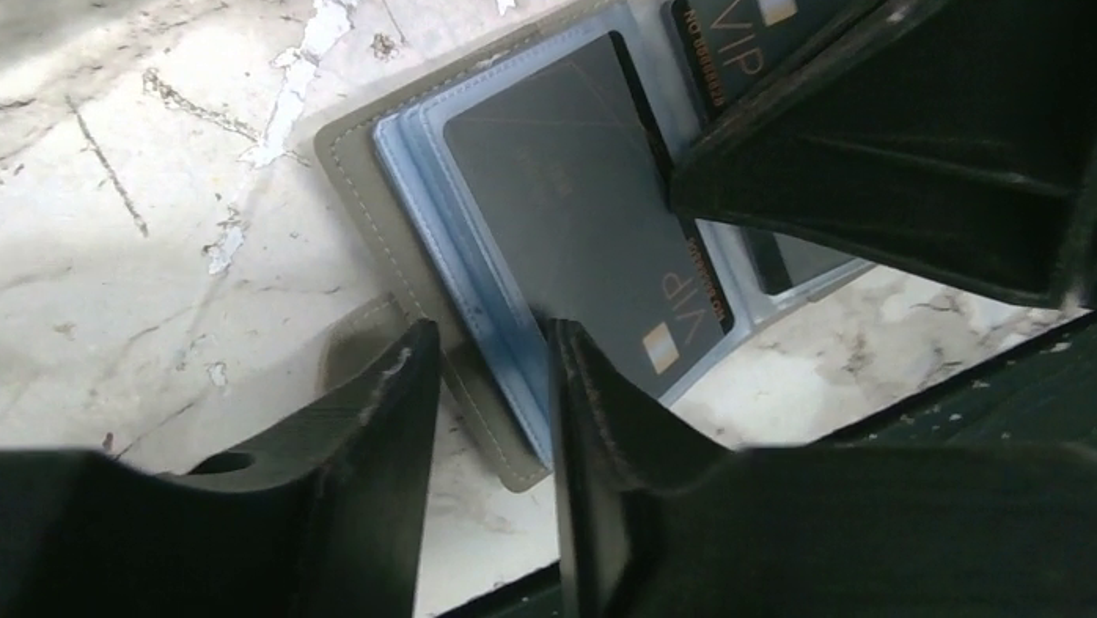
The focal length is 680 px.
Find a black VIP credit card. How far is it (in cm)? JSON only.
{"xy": [558, 150], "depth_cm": 15.7}
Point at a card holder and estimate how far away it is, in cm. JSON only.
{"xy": [632, 8], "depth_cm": 16.7}
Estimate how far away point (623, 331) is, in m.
0.166
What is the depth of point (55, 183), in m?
0.143
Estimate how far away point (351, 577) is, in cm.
6.7
